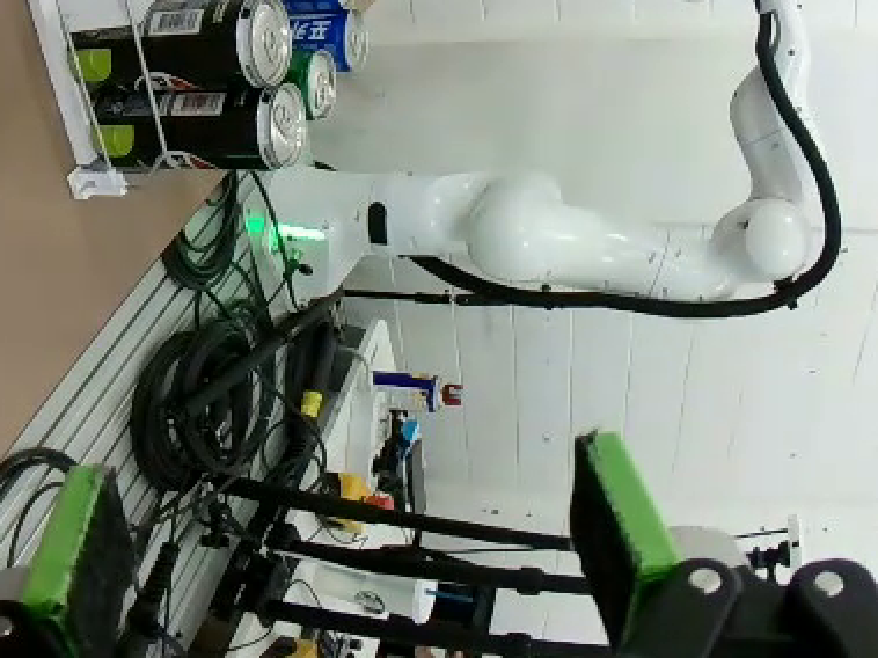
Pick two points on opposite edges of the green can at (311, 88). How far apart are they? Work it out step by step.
Real span ≈ 4.6 cm
Opposite edges: (311, 52), (311, 119)
Span in pixels = 119 - 52 = 67 px
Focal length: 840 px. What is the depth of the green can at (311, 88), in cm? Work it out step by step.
Depth = focal length × real span / span in pixels = 840 × 4.6 / 67 = 57.7 cm
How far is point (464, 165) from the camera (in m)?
2.300
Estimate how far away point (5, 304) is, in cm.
48.1
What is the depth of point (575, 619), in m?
2.553
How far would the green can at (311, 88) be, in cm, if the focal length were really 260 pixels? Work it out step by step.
Depth = focal length × real span / span in pixels = 260 × 4.6 / 67 = 17.9 cm
